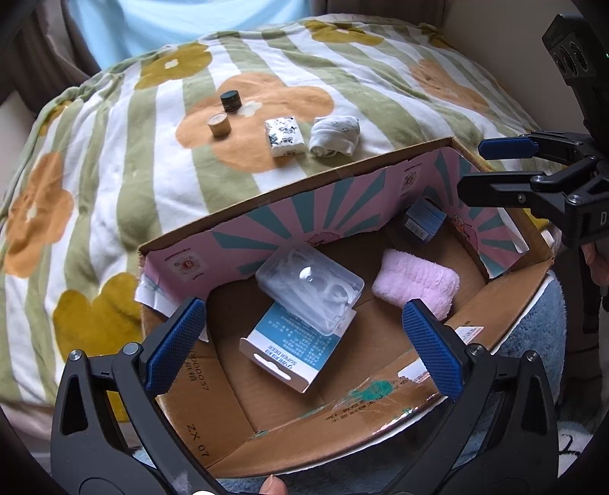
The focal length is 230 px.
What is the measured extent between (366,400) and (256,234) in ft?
0.503

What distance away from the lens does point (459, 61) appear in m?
0.532

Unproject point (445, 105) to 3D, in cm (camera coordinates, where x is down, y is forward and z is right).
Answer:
(-26.6, 37.6, 29.3)

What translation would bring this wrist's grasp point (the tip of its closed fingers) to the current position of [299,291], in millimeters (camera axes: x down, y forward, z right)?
(14, 59, -4)

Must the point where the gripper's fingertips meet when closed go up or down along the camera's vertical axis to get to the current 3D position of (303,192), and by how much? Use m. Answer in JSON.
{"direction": "up", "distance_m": 0.065}

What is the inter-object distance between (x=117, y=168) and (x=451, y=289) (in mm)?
522

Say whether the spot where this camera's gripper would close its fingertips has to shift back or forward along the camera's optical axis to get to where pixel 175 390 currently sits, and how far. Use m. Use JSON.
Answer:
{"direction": "back", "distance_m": 0.022}

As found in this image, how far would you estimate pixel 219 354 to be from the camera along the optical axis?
19.0cm

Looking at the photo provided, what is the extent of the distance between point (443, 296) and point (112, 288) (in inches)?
14.91

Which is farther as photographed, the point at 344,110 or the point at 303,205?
the point at 344,110

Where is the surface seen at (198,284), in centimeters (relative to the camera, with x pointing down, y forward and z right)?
(5.0, 20.4, -10.2)

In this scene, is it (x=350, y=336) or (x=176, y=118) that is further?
(x=176, y=118)

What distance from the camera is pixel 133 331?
0.198 metres

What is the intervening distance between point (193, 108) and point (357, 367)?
49.4cm

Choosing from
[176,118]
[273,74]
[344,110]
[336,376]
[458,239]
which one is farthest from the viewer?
[273,74]

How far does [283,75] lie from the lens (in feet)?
1.392

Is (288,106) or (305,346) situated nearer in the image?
(305,346)

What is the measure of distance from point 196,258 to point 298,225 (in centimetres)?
9.2

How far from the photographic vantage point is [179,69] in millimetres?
458

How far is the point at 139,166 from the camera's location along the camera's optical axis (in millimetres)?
310

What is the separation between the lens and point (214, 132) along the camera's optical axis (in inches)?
12.86

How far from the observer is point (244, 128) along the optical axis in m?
0.337

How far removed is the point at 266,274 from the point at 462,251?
0.223 m

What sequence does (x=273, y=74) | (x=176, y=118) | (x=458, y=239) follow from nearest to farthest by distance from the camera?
(x=458, y=239)
(x=176, y=118)
(x=273, y=74)

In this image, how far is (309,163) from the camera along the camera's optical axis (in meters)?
0.311

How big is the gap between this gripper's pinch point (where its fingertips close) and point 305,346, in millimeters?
74

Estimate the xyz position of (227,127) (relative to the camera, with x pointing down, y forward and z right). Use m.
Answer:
(-0.164, 0.330, -0.122)
